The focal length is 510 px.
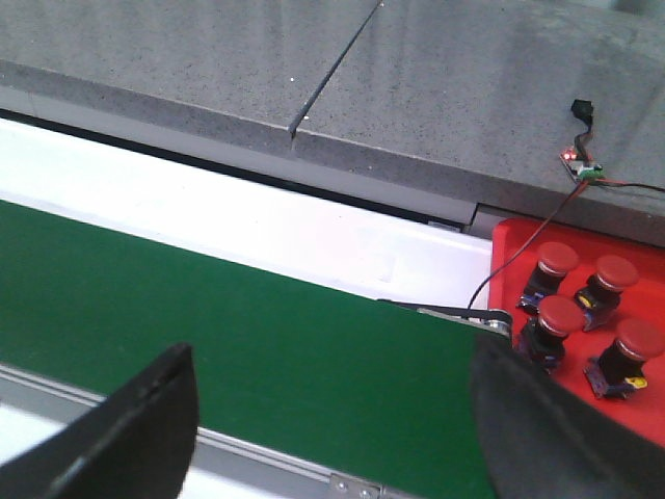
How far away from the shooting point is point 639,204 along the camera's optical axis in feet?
1.706

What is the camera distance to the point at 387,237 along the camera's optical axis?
1.958 ft

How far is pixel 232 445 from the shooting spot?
1.145 feet

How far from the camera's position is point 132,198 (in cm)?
61.6

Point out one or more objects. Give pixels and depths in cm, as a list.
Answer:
- small circuit board [582,165]: 53.8 cm
- red tray [639,413]: 45.1 cm

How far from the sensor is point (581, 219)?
541 mm

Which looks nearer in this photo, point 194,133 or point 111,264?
point 111,264

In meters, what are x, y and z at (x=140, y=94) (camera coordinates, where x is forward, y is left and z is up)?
(0.600, 0.219, 0.167)

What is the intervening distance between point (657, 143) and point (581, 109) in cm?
9.4

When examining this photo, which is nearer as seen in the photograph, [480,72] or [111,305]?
[111,305]

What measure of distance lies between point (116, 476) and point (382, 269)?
493mm

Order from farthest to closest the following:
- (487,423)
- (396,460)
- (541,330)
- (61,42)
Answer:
(61,42), (541,330), (396,460), (487,423)

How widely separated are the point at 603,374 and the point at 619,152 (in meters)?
0.273

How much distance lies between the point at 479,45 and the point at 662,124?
10.75 inches

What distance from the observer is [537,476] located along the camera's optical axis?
8.2 centimetres

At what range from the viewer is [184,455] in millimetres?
103

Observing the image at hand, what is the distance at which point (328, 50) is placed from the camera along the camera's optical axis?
71.8 cm

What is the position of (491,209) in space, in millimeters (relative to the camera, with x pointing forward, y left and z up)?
(586, -186, 32)
